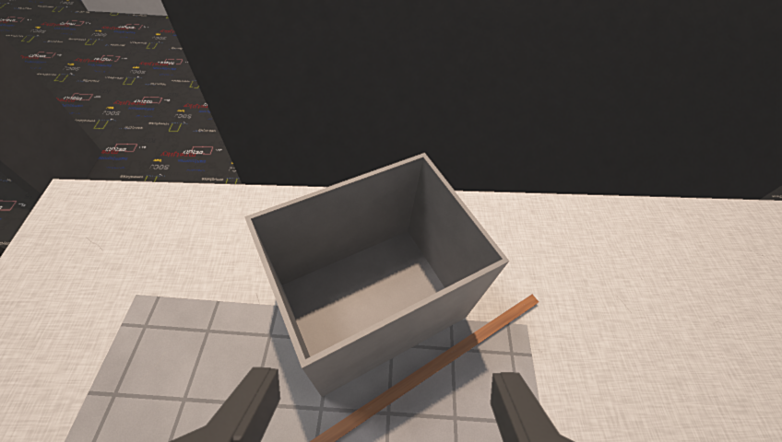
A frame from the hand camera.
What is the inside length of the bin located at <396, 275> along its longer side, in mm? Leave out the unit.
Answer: 118
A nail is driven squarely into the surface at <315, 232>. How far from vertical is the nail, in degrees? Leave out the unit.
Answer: 90
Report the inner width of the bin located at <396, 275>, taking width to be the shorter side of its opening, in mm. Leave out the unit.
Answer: 88
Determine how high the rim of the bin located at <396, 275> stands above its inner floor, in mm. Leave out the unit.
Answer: 96
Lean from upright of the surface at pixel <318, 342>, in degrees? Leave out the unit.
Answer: 90
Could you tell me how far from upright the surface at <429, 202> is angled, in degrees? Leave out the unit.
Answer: 0
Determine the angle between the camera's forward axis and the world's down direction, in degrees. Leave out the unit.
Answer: 34
